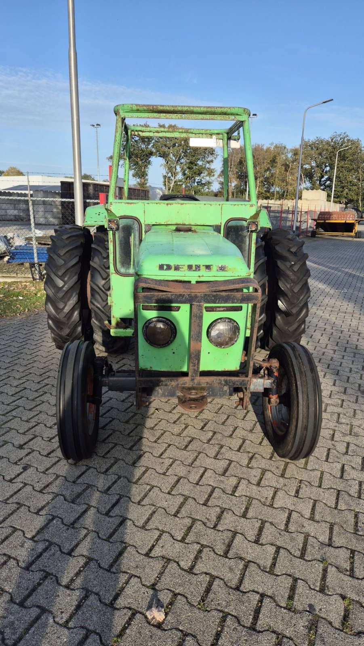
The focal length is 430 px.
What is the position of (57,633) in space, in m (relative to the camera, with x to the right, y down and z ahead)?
(-0.53, 1.32, 1.83)

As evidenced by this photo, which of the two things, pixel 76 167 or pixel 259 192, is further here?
pixel 259 192

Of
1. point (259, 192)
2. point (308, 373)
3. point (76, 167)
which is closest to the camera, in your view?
point (308, 373)

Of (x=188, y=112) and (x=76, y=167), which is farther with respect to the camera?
(x=76, y=167)

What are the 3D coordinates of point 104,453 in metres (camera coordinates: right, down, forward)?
(-0.56, 0.94, 3.09)

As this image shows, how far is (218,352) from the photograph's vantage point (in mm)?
2828

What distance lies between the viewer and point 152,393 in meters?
2.82

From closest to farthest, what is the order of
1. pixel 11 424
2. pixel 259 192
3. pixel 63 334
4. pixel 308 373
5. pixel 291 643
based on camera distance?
1. pixel 291 643
2. pixel 308 373
3. pixel 11 424
4. pixel 63 334
5. pixel 259 192

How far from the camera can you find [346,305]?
25.4 ft

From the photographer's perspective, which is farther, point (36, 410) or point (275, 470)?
point (36, 410)

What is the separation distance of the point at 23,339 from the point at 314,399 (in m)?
4.00

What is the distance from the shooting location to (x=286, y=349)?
9.93ft

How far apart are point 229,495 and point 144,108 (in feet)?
9.86

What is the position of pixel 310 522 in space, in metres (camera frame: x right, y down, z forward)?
(0.74, 1.15, 2.49)

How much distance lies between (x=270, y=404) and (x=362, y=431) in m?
0.90

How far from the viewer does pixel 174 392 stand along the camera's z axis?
2797 mm

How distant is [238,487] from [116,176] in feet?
9.00

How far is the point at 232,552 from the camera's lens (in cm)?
227

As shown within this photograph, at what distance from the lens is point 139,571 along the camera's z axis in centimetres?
213

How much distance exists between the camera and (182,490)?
8.93ft

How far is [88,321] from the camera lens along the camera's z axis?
4.72 meters

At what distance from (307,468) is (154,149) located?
1006 cm

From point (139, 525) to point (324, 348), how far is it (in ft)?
12.0
